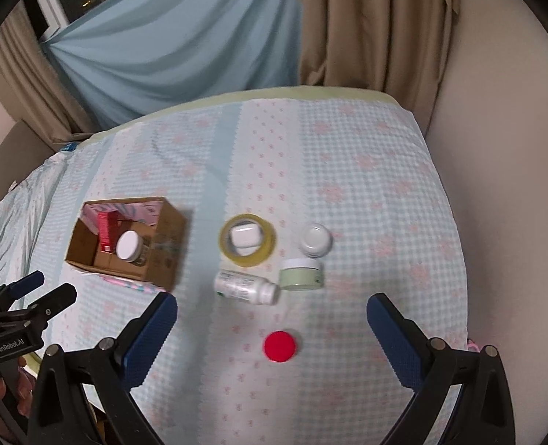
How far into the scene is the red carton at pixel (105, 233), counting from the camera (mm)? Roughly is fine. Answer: 423 mm
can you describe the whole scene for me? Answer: a pale patterned cloth covers a big flat surface, with an open cardboard box on the left holding a red item and a round white one. several small things are spread out near the middle, including a yellowish ring, a pale green container and a round red object. dark gripper parts show along the bottom, and there are curtains at the back.
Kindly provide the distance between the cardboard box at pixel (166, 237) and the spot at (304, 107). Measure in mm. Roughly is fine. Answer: 481 mm
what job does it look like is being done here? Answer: probably sorting small items into a box
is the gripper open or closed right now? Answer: it's open, with its dark jaws spread wide apart.
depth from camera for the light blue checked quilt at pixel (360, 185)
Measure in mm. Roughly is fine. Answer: 434 mm
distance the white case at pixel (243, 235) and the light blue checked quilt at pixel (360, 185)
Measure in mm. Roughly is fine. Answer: 255 mm
